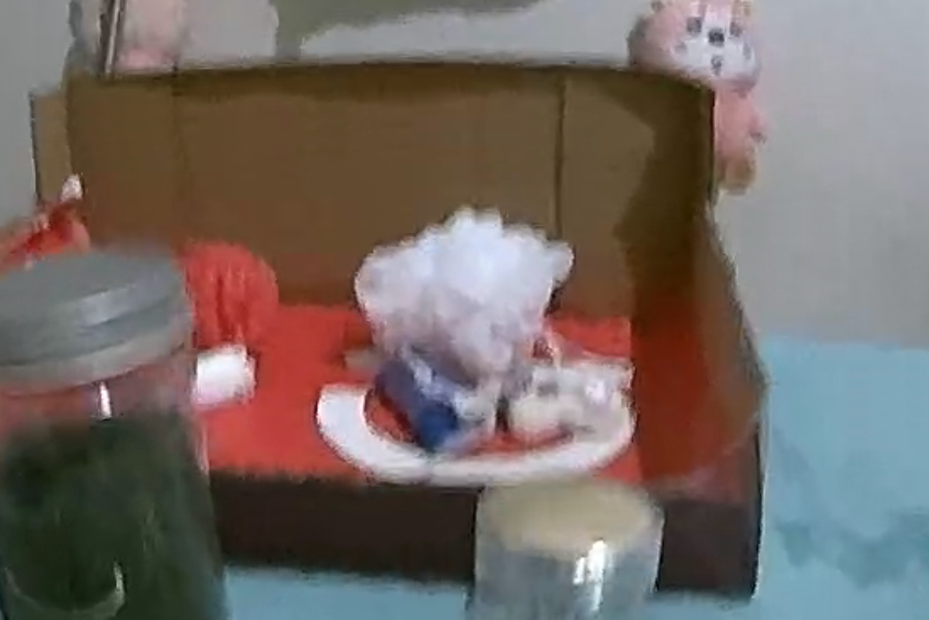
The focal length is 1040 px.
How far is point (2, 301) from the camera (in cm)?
20.2
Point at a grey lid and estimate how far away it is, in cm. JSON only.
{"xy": [71, 320], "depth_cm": 19.2}
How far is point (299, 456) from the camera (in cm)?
40.4
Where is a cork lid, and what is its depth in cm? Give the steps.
Location: (573, 514)
Endpoints: (478, 526), (661, 526)
Size in pixels = 661 - 478 = 183 px
Real size ~ 3.8 cm
Distance from the camera = focal length * real size / size in pixels = 1040 * 3.8 / 183 = 21.6 cm
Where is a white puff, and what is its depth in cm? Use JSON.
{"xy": [468, 276], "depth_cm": 44.6}
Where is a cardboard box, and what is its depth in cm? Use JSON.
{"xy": [634, 225], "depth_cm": 52.4}
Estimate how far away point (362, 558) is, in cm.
33.2
